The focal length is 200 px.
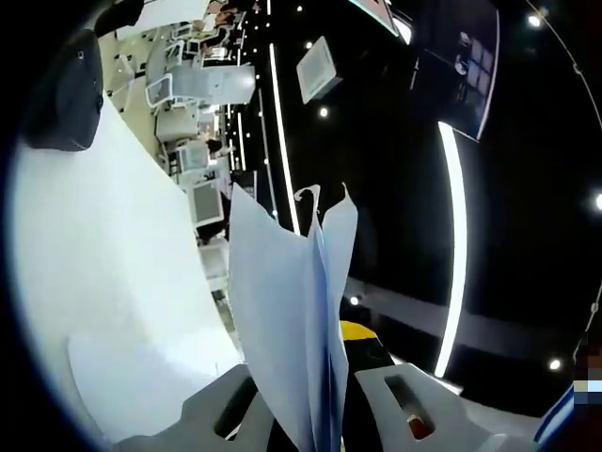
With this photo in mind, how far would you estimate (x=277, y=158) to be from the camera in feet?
16.384

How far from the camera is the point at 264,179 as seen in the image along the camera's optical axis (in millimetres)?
5804

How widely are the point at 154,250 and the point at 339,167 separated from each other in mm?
3045

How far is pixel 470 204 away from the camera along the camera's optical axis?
155.2 centimetres

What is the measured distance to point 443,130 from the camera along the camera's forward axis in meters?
1.343

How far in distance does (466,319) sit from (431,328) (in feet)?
1.876

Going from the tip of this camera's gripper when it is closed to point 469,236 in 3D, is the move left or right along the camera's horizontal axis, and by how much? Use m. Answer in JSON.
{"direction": "right", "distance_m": 1.551}

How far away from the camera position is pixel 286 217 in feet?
16.988

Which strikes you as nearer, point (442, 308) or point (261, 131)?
point (442, 308)

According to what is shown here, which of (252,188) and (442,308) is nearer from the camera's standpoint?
(442,308)

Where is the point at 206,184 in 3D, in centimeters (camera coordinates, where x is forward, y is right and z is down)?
(184.4, -121.2, -45.8)

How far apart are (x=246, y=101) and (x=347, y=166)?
5.125m

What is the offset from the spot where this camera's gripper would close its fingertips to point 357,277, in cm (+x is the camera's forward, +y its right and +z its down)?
(311.2, 65.1, 79.9)

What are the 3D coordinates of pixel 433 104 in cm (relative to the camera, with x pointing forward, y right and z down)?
(38.1, 29.7, -32.0)

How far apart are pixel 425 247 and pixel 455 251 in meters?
0.608

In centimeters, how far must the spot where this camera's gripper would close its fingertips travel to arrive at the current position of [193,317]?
37.8

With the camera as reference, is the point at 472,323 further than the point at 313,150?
No

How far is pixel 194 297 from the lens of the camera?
1.397ft

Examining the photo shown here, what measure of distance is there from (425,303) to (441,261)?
2.165 feet

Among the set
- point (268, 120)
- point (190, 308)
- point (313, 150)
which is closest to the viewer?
point (190, 308)

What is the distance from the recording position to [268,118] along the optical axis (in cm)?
492.7

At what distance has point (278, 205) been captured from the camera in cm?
539.3

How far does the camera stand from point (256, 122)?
18.394 feet

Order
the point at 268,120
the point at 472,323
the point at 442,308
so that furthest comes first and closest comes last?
the point at 268,120 → the point at 442,308 → the point at 472,323

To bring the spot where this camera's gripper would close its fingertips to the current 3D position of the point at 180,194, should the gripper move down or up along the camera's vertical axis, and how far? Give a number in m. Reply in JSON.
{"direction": "up", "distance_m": 0.165}

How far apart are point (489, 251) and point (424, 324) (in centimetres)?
137.8

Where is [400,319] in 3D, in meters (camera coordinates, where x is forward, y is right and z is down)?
(2.601, 1.225, 1.406)
